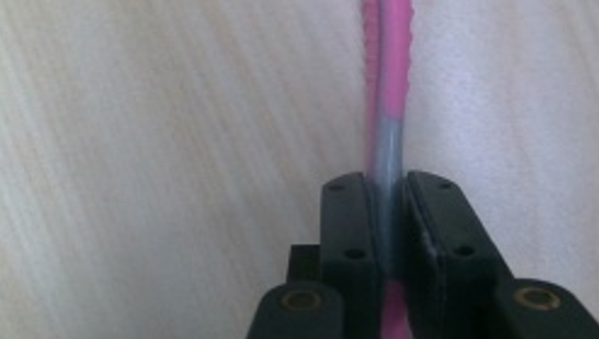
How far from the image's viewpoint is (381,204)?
0.093m

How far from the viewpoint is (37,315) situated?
0.123 metres

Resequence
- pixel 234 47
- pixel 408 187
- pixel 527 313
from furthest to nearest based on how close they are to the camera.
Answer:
pixel 234 47 > pixel 408 187 > pixel 527 313

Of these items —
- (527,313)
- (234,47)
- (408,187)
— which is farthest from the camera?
(234,47)

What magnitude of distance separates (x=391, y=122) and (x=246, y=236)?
0.131 ft

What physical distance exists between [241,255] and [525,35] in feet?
0.251

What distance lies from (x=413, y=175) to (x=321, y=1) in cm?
4.3

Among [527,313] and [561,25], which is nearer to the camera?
[527,313]

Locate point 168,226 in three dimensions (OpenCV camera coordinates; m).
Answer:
(-0.029, 0.013, 0.119)

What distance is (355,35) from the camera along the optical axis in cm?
11.2

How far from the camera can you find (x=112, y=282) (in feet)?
0.396

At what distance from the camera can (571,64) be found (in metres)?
0.106

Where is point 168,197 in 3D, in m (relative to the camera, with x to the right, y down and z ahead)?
(-0.029, 0.006, 0.118)

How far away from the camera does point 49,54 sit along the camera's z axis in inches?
4.79

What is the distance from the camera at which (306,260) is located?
3.29 inches

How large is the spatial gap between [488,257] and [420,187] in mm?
20

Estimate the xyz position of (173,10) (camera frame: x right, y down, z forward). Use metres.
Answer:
(-0.027, -0.034, 0.118)

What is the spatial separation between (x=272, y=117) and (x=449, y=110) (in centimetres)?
3.8

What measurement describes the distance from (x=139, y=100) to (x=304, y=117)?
1.44 inches

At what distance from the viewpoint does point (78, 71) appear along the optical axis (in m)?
0.121

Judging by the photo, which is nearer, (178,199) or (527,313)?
(527,313)

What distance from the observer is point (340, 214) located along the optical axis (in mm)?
84
